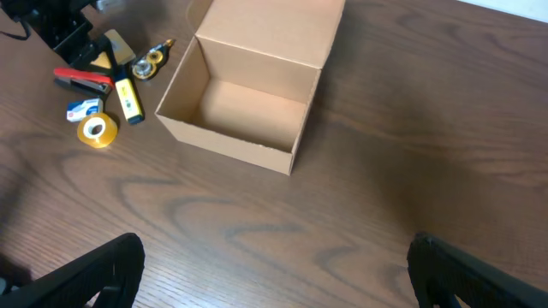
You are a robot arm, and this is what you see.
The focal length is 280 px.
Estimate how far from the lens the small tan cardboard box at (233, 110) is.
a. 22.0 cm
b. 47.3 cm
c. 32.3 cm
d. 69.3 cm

b. 47.3 cm

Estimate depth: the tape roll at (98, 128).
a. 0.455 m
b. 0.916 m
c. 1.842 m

a. 0.455 m

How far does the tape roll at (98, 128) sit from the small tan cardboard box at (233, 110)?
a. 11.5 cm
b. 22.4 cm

b. 22.4 cm

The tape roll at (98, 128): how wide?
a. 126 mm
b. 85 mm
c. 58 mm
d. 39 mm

c. 58 mm

